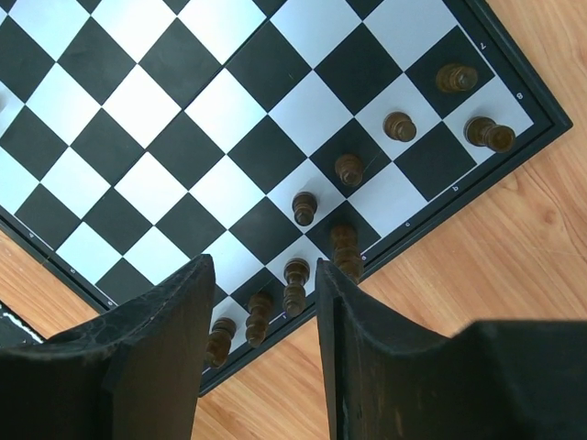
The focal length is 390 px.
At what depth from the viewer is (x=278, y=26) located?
0.213m

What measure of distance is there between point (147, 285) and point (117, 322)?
207 mm

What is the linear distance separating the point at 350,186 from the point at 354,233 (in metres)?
0.041

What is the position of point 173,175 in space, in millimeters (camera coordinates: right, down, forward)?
(-76, -28, 247)

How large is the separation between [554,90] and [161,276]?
0.277 meters

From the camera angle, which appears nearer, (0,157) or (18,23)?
(18,23)

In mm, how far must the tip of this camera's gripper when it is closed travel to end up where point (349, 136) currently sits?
116

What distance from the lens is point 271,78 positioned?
22.3 centimetres

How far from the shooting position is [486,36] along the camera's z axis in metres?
0.211

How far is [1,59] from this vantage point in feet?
0.745

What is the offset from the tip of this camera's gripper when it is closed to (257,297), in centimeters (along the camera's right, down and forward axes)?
(-1.3, 3.6, 12.1)

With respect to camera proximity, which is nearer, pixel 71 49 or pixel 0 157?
pixel 71 49

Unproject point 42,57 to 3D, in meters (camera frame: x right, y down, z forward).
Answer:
(-0.149, -0.097, 0.225)

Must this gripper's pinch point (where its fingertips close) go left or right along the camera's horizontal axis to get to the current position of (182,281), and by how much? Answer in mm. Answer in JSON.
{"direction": "left", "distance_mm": 20}

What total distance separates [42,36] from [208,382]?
0.262 meters

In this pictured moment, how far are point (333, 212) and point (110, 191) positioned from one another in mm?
146

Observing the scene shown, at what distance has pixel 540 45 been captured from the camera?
22.9 cm

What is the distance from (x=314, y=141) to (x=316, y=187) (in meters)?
0.028

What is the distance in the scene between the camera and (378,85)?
8.74 inches

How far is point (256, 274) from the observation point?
0.269 m

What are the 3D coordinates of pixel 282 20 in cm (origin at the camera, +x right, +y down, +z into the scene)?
(-0.6, -10.8, 21.2)

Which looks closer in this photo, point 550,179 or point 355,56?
point 355,56

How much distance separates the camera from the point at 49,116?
0.781ft

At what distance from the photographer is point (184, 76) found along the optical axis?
0.738ft

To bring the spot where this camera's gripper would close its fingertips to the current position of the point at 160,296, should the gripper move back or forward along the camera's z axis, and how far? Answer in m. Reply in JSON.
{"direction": "back", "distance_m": 0.047}
